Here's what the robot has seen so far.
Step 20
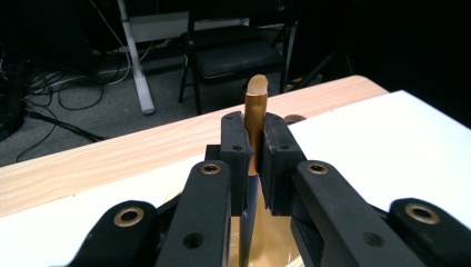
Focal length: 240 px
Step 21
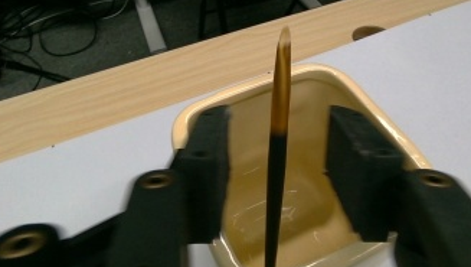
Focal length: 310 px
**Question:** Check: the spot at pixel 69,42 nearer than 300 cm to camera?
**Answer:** yes

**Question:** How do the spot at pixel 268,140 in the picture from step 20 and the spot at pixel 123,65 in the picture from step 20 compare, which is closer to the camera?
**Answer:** the spot at pixel 268,140 in the picture from step 20

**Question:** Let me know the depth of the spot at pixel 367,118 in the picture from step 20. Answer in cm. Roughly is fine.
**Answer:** about 42 cm

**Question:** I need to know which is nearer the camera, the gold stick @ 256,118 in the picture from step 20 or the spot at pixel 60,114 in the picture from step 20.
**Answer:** the gold stick @ 256,118 in the picture from step 20

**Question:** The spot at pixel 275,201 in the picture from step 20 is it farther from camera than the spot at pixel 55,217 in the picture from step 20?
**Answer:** no

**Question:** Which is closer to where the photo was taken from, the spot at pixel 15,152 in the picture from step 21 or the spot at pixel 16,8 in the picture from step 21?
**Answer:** the spot at pixel 15,152 in the picture from step 21

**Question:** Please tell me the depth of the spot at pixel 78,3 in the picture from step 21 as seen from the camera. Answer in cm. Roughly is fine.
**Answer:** about 152 cm

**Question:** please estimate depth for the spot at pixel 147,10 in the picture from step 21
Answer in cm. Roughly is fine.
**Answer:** about 150 cm

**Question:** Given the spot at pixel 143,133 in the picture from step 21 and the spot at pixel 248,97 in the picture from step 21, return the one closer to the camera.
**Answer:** the spot at pixel 248,97 in the picture from step 21

